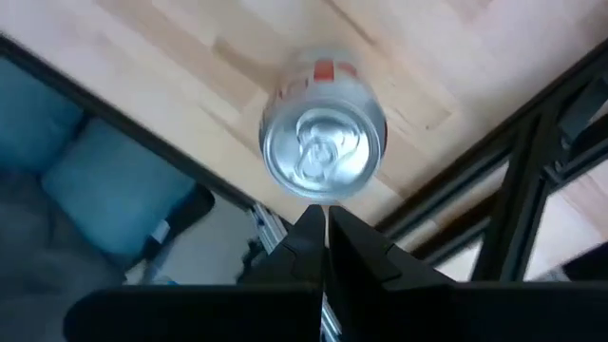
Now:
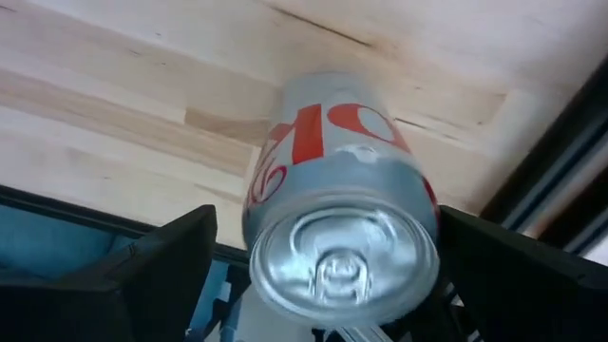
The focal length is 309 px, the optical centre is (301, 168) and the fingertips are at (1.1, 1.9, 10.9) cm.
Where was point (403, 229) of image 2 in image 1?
[366, 139]
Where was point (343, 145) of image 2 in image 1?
[346, 79]
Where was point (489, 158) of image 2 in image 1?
[427, 157]
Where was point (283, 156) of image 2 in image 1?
[307, 75]
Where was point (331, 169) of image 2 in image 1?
[336, 88]
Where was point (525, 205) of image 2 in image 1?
[435, 199]
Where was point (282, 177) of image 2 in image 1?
[305, 84]
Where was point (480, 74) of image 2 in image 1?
[438, 90]
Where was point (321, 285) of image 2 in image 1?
[303, 164]
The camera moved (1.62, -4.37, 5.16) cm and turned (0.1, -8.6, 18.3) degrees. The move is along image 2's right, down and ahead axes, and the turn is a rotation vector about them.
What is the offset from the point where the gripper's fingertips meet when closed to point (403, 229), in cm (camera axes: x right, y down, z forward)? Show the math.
Same point in image 1: (366, 139)
Lens distortion: small
Corrected for the turn = (366, 139) rotated by (-0.1, 8.6, -18.3) degrees = (402, 111)
Disparity in y = 111 - 229 = -118 px
Pixels from centre = 111 - 168 = -57 px
Depth = (focal length * move down - pixels from centre * move ahead) / disparity = (309 * (-4.37) - (-57) * 5.16) / (-118) = (-1350.33 - (-294.12)) / (-118) = -1056.21 / (-118) = 9.0 cm
Right of the camera = (x - centre x) * depth / focal length = (403 - 301) * 9.0 / 309 = 3.0 cm
Down from the camera = (y - centre y) * depth / focal length = (229 - 168) * 9.0 / 309 = 1.8 cm
From the fingertips = (right, down, depth) - fingertips = (3.0, 1.8, 9.0) - (1.1, 1.9, 10.9) = (1.9, -0.1, -1.9) cm
Is that point where the fingertips would close? yes
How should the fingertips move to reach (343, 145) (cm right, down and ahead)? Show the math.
Same point in image 1: (346, 79)
Lens distortion: small
Corrected for the turn = (346, 79) rotated by (-0.1, 8.6, -18.3) degrees = (362, 60)
Disparity in y = 60 - 145 = -85 px
Pixels from centre = 60 - 168 = -108 px
Depth = (focal length * move down - pixels from centre * move ahead) / disparity = (309 * (-4.37) - (-108) * 5.16) / (-85) = (-1350.33 - (-557.28)) / (-85) = -793.05 / (-85) = 9.3 cm
Right of the camera = (x - centre x) * depth / focal length = (343 - 301) * 9.3 / 309 = 1.3 cm
Down from the camera = (y - centre y) * depth / focal length = (145 - 168) * 9.3 / 309 = -0.7 cm
From the fingertips = (right, down, depth) - fingertips = (1.3, -0.7, 9.3) - (1.1, 1.9, 10.9) = (0.2, -2.6, -1.6) cm
Is that point where the fingertips would close? no
